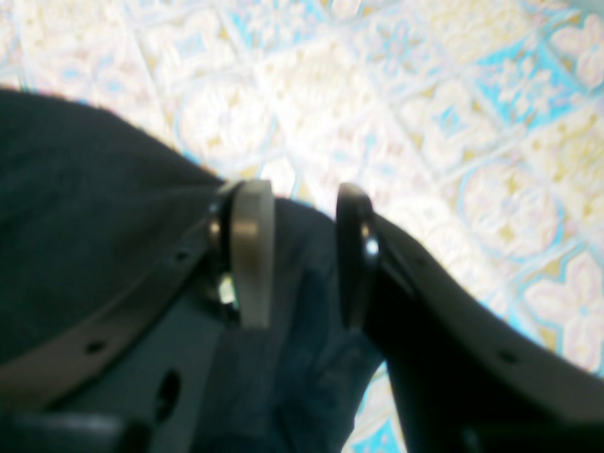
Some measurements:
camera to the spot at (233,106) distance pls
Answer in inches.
11.2 inches

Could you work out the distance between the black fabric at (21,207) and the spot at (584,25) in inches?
20.8 inches

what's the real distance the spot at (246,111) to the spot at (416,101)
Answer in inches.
5.8 inches

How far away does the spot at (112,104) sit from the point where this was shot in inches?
11.0 inches

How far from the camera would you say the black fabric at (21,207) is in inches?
8.3 inches

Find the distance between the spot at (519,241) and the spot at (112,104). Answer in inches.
13.4 inches

